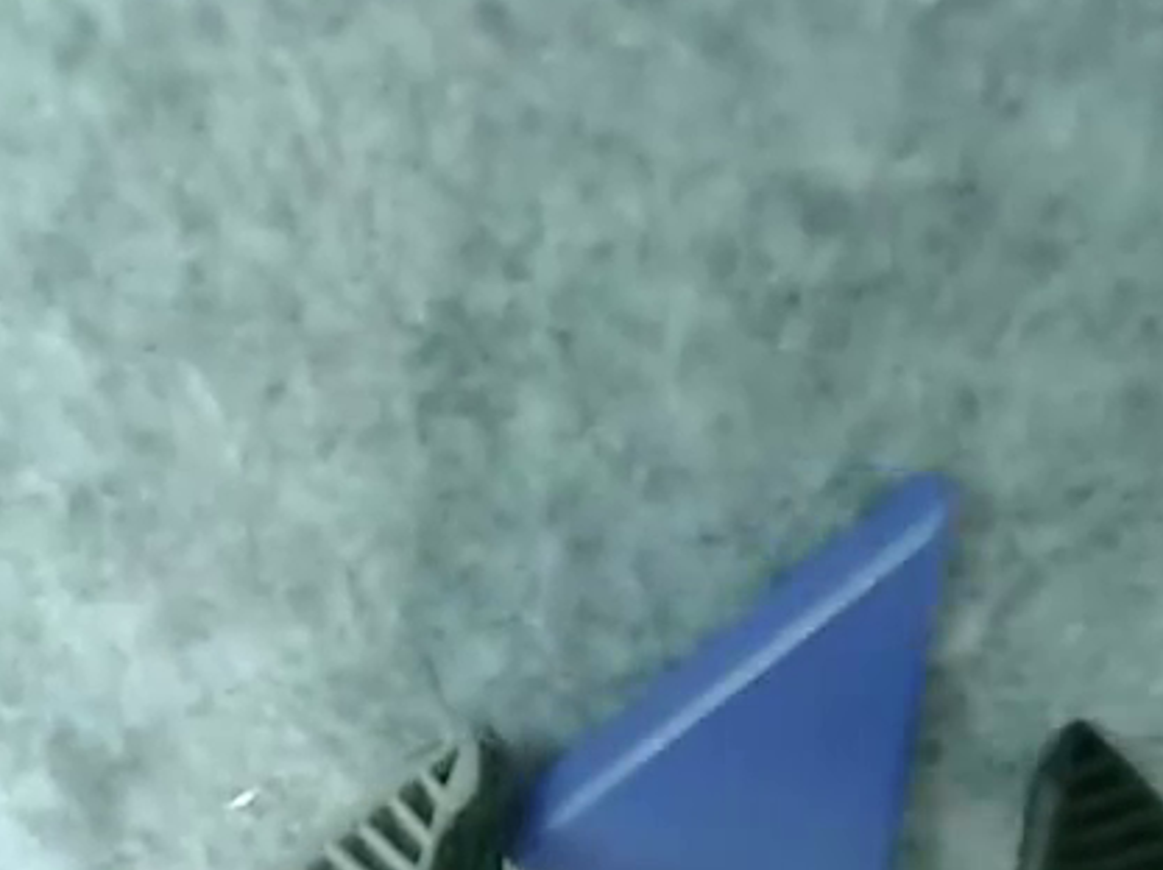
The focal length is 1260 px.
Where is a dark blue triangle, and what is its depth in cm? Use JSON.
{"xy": [720, 826], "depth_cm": 10.8}
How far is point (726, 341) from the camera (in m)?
0.095
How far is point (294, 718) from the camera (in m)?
0.110
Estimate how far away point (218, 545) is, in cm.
10.2
